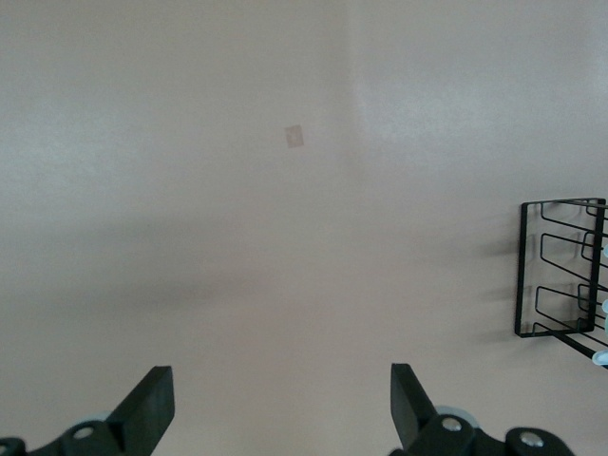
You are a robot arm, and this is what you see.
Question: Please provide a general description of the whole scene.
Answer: The scene shows a pale, largely empty surface with soft reflections and a small faint square mark near the upper centre. A black wire-framed object stands at the right edge, with some pale blue rounded parts visible beside it. Two dark gripper fingers extend into view from the bottom.

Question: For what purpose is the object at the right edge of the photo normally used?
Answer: An open wire-framed object of this kind is normally used to hold or store small items.

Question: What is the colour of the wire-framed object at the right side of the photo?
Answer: The wire-framed object is black.

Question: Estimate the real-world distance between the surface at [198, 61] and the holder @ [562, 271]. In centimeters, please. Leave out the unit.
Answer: 65.2

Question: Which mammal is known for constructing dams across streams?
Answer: The beaver.

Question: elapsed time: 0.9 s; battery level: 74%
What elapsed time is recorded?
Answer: The recorded elapsed time is 0.9 s.

